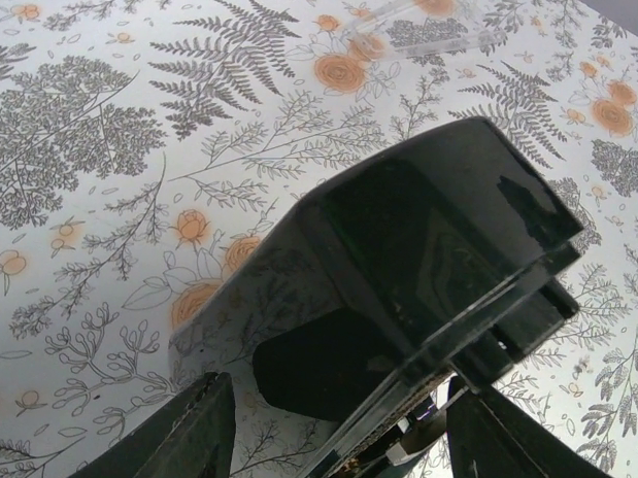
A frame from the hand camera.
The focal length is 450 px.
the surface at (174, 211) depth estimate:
0.269 m
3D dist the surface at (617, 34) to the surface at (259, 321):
0.542 m
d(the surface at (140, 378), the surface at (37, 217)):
0.109 m
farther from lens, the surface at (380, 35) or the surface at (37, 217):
the surface at (380, 35)
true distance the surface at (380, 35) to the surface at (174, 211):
0.237 m
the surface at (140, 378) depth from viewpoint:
0.225 m
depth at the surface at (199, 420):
0.074 m
